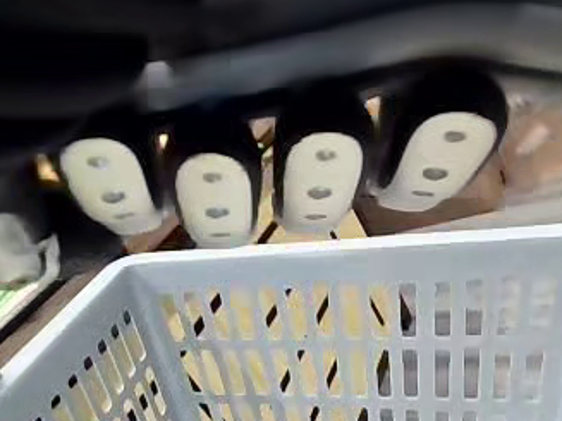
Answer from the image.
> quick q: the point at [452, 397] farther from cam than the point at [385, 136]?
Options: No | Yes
Yes
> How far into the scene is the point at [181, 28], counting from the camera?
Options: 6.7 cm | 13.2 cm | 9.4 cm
6.7 cm
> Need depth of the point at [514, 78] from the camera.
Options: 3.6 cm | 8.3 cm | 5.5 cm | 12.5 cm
8.3 cm
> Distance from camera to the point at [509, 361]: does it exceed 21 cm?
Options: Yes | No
Yes
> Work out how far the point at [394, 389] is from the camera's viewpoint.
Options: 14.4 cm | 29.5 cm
29.5 cm
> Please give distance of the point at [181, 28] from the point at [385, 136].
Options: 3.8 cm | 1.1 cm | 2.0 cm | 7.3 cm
3.8 cm
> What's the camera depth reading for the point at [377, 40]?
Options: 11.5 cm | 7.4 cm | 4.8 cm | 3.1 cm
7.4 cm
